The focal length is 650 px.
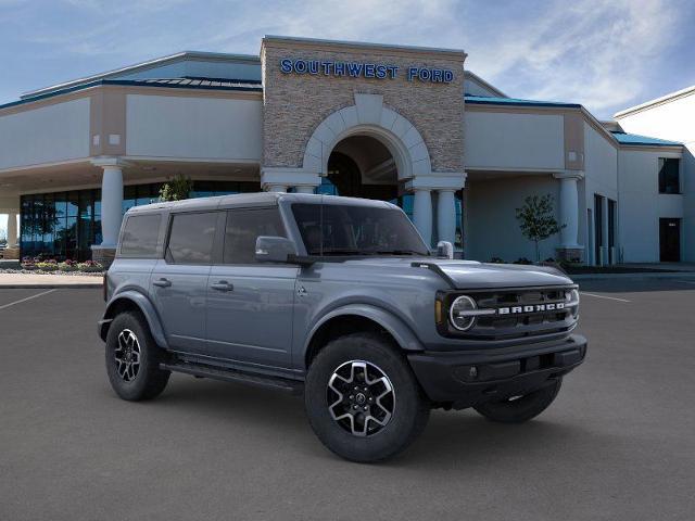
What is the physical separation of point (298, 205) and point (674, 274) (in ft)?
94.6

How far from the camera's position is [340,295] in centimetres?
477

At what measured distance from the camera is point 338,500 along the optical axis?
3.83 m

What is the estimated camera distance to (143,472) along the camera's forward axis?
14.1ft

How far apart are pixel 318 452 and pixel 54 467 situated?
1.82m

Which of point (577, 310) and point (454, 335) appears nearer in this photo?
point (454, 335)

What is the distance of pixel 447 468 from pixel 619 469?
45.9 inches

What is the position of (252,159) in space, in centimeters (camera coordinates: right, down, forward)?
(-448, -479, 3073)

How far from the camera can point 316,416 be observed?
4.71 m

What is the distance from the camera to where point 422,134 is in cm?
3050

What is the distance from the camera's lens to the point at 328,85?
2945 centimetres

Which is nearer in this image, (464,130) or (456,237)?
(464,130)

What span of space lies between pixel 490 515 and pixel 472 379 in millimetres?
882

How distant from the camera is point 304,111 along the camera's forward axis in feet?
96.5

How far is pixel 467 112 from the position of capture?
106 feet

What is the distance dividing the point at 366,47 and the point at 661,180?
26.8 meters

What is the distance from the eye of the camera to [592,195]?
121ft

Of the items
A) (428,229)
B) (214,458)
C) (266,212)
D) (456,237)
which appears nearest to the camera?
(214,458)

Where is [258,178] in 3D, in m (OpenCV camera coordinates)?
(-5.00, -4.63, 36.81)

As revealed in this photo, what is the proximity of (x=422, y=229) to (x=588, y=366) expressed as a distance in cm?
2229

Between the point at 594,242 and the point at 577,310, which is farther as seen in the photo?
the point at 594,242

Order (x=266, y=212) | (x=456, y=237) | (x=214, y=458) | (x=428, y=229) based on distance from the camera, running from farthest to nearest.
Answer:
(x=456, y=237) > (x=428, y=229) > (x=266, y=212) > (x=214, y=458)

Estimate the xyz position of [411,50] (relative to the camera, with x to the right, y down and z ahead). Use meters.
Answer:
(2.92, -9.66, 29.98)
